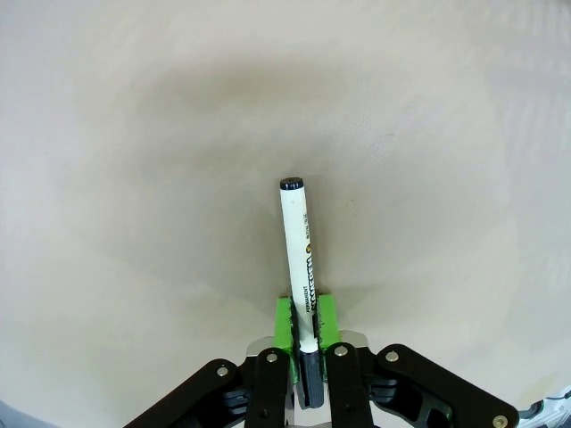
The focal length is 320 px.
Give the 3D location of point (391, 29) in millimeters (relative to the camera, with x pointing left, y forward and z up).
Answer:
(-44, 113, 77)

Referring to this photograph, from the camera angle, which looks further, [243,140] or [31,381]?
[31,381]

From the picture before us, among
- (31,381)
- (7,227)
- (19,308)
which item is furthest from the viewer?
(31,381)

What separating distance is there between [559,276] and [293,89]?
8.00 inches

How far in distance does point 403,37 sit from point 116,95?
0.126 m

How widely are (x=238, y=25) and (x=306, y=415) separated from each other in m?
0.219

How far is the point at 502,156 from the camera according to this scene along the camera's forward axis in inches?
5.11

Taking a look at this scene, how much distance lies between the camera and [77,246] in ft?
0.489

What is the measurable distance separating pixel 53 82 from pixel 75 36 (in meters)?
0.025

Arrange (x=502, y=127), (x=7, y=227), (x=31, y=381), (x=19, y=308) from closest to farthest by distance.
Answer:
(x=502, y=127), (x=7, y=227), (x=19, y=308), (x=31, y=381)

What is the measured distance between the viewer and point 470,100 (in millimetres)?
121

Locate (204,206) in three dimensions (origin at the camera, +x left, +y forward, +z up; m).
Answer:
(0.035, 0.140, 0.004)

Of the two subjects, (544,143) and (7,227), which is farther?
(7,227)

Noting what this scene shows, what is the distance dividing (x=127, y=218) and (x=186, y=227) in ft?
0.102

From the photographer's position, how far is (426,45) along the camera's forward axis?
0.375 feet

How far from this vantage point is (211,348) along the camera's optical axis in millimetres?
170

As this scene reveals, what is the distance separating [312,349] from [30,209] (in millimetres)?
168

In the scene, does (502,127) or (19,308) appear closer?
(502,127)

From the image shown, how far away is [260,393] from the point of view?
8.4cm

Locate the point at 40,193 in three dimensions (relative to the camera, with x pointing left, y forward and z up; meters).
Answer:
(0.131, 0.139, 0.012)

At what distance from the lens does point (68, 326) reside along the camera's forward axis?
0.170 m

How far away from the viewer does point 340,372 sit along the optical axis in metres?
0.091

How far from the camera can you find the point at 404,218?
0.142m
